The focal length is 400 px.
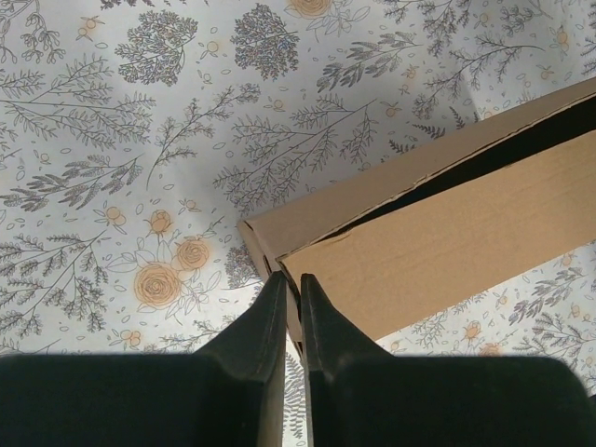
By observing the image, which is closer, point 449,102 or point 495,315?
point 449,102

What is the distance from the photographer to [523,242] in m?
0.21

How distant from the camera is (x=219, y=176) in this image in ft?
1.16

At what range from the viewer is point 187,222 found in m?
0.35

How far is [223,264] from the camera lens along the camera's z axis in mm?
362

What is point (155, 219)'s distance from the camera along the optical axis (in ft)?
1.14

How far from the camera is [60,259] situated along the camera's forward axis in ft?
1.09

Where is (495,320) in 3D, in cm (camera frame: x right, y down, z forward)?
(21.5, 10.6, 42.9)

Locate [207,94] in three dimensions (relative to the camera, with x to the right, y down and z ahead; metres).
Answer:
(-0.078, -0.110, 0.344)

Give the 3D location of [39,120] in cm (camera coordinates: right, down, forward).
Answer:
(-20.6, -8.2, 32.0)

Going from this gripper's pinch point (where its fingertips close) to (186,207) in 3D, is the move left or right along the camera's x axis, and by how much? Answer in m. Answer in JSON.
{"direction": "left", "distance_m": 0.097}

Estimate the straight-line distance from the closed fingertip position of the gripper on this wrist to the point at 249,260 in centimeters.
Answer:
22.2

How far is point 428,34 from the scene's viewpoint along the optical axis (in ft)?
1.25

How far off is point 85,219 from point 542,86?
0.46 metres

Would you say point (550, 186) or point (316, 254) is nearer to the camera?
point (316, 254)

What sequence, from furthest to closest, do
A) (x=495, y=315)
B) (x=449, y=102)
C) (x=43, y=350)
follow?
1. (x=495, y=315)
2. (x=449, y=102)
3. (x=43, y=350)

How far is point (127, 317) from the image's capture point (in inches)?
13.75

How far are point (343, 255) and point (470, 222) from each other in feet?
0.23

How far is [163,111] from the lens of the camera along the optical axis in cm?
33.9

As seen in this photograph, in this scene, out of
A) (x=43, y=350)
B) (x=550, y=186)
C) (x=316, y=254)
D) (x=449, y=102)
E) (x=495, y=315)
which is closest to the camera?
(x=316, y=254)

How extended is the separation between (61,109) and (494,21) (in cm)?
40.6

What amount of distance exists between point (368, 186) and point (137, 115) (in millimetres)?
231

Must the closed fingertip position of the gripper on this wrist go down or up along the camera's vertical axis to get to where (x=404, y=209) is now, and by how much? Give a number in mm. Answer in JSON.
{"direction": "up", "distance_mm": 27}

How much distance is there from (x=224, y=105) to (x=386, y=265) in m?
0.23

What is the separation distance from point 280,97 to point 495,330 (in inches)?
13.12

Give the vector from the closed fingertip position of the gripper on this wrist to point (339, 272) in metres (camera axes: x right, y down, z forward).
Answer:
(0.020, 0.002, 0.037)

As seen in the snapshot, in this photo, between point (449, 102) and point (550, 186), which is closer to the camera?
point (550, 186)
